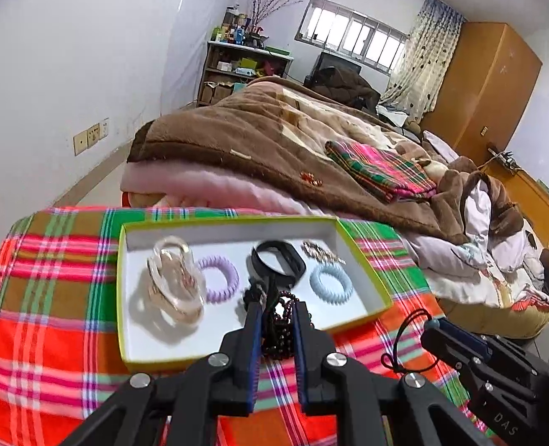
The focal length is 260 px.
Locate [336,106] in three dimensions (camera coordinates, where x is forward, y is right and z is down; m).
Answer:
(1.548, 0.402, -0.772)

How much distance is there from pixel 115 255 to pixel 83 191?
1.012 m

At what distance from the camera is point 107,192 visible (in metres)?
1.039

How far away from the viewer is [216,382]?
65mm

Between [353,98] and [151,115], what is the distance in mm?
1641

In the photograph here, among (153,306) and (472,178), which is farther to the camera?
(472,178)

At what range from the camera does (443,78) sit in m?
1.856

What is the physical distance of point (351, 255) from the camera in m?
0.328

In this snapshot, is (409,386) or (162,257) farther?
(162,257)

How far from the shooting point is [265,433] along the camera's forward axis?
0.155 meters

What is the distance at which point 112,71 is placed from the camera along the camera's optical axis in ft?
2.782

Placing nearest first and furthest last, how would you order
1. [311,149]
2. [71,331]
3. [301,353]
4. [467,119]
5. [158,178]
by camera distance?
[301,353]
[71,331]
[158,178]
[311,149]
[467,119]

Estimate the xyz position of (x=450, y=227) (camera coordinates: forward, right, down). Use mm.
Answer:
(657, 538, 4)

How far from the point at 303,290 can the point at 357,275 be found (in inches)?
3.23

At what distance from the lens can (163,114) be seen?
154.7cm

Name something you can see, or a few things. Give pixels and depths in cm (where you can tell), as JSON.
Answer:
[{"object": "clear chain-link bangle", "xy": [173, 282]}, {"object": "blue coil tie", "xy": [329, 284]}, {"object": "brown blanket", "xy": [258, 131], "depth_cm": 58.3}, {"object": "dark red bead bracelet", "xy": [279, 332]}, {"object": "black band", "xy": [279, 260]}, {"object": "folded plaid cloth", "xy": [379, 164]}]

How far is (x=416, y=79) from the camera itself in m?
1.996

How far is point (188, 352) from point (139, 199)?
1.246 feet
